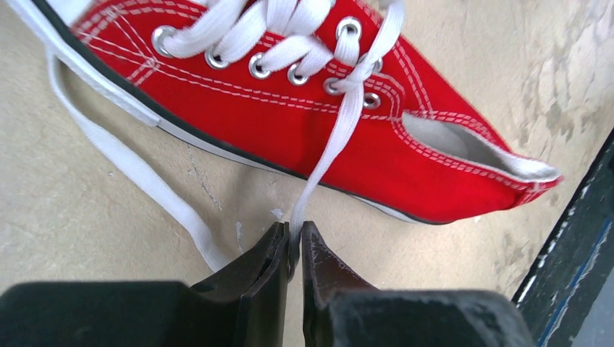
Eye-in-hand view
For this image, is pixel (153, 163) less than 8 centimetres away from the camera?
No.
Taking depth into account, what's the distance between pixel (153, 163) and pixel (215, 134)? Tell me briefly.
The estimated distance from pixel (215, 134) to pixel (153, 163) is 3.6 centimetres.
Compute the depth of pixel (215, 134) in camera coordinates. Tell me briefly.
The range from the camera to pixel (215, 134) is 12.3 centimetres.
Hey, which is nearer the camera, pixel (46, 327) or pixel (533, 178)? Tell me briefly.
Between pixel (46, 327) and pixel (533, 178), the lens is nearest to pixel (46, 327).
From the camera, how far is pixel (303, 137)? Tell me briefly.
Seen from the camera, pixel (303, 137) lies at a depth of 13.5 centimetres.
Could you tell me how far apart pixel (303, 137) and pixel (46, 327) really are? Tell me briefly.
In the real scene, pixel (303, 137) and pixel (46, 327) are separated by 11.2 centimetres, point to point.
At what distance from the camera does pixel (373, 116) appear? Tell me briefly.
The camera is separated from pixel (373, 116) by 13.5 centimetres.
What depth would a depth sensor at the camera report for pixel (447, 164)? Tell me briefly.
Pixel (447, 164) lies at roughly 15.1 centimetres from the camera.
